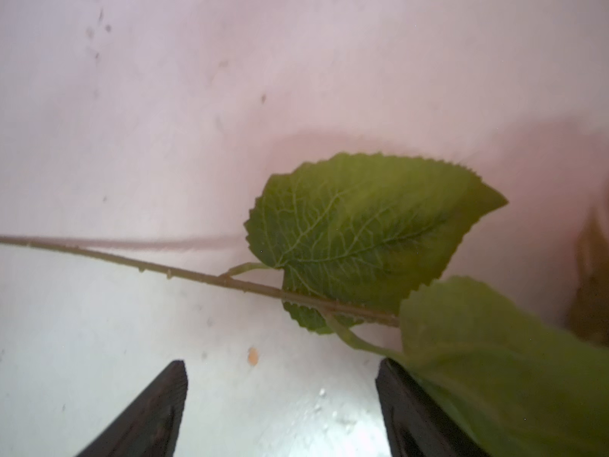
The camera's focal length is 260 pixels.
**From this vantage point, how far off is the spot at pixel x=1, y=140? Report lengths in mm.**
Somewhere near 169 millimetres.

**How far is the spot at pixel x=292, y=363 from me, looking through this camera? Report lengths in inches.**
Depth: 5 inches.

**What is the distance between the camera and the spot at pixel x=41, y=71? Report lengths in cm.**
Estimated at 16 centimetres.

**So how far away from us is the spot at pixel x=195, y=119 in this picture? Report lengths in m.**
0.13 metres, roughly.

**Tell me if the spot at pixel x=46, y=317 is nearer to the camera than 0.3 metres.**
yes

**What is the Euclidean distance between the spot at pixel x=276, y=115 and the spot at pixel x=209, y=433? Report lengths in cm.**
Roughly 15 centimetres in a straight line.

